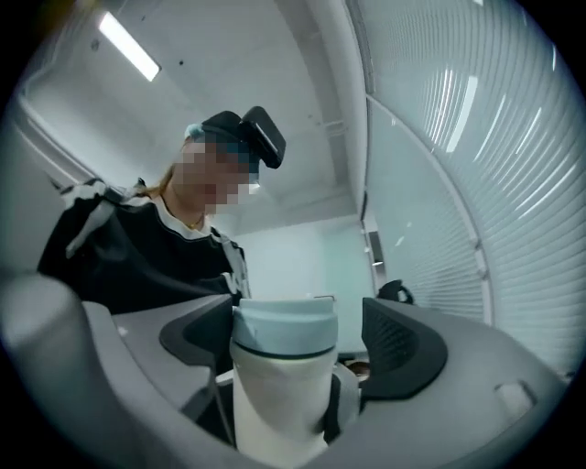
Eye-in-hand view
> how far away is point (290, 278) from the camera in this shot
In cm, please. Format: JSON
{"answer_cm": 246.0}
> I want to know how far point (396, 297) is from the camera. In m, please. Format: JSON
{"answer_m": 0.557}
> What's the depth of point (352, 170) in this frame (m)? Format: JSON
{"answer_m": 2.130}
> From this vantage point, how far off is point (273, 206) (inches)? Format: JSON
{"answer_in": 127.9}
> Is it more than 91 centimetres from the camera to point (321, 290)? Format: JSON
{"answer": true}
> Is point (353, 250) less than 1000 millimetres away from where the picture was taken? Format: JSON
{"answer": false}
